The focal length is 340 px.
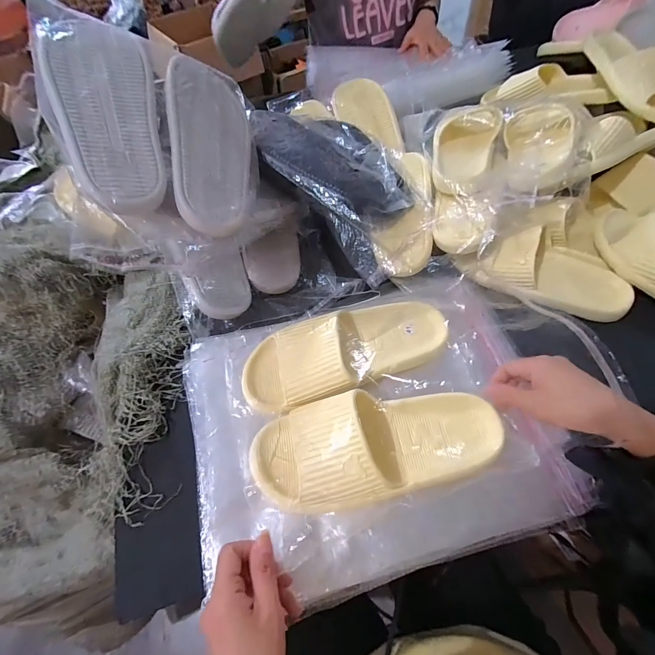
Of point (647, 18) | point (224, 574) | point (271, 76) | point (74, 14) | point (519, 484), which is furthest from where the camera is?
point (271, 76)

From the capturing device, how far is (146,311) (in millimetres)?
504

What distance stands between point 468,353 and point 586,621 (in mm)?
517

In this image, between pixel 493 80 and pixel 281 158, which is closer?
pixel 281 158

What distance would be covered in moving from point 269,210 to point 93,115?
0.215 metres

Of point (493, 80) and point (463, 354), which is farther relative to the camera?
point (493, 80)

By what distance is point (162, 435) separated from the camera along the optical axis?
417 mm

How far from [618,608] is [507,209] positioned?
26.25 inches

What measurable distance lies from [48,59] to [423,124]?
1.862 feet

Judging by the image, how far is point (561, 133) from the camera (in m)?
0.514

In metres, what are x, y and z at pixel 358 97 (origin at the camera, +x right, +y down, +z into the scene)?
(0.062, -0.455, 0.667)

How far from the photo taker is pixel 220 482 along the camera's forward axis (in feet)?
1.198

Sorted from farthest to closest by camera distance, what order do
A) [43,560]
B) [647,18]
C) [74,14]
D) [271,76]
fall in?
[271,76] > [647,18] > [43,560] > [74,14]

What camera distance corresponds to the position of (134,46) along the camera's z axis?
410 millimetres

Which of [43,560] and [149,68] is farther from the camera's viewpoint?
[43,560]

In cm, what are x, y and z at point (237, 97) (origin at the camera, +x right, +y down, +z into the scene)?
(-13.2, -33.5, 49.0)

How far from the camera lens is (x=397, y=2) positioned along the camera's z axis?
0.908 metres

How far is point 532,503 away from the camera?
1.127ft

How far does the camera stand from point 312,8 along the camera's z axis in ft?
3.074

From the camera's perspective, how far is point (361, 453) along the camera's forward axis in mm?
318

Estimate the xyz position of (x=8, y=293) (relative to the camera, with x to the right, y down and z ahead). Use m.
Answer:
(-0.504, -0.053, 0.533)

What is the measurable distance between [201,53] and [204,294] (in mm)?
1778

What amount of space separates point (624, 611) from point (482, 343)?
1.731 ft
